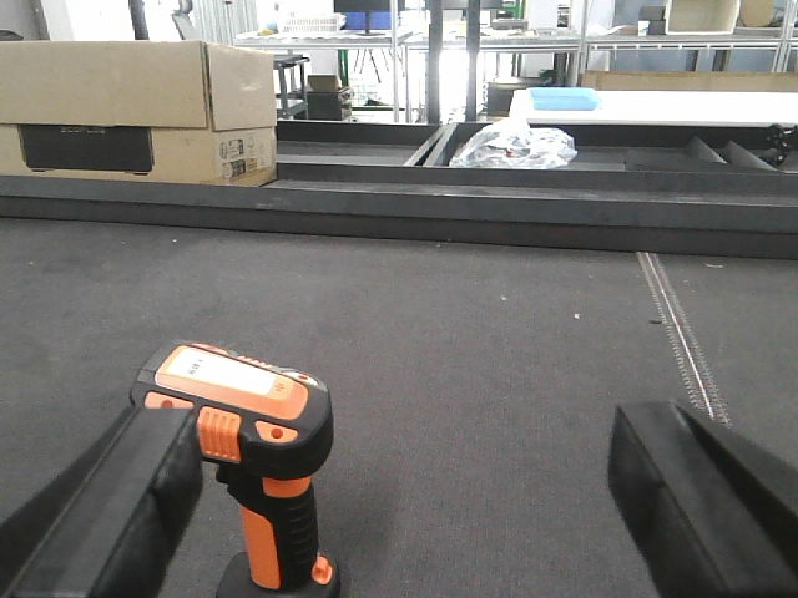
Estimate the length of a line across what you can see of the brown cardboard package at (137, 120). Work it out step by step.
True size ≈ 22.0 cm
Edge pixels: (137, 41), (137, 180)
Size in the image = 180 − 41 = 139 px
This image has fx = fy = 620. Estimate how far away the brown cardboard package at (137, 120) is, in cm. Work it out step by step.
Distance = focal length × true size ÷ size in the image = 620 × 22.0 ÷ 139 = 98.1 cm
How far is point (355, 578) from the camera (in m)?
0.427
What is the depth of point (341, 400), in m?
0.604
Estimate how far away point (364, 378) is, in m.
0.641
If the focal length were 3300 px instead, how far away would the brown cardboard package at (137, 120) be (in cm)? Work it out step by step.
Distance = focal length × true size ÷ size in the image = 3300 × 22.0 ÷ 139 = 522.3 cm
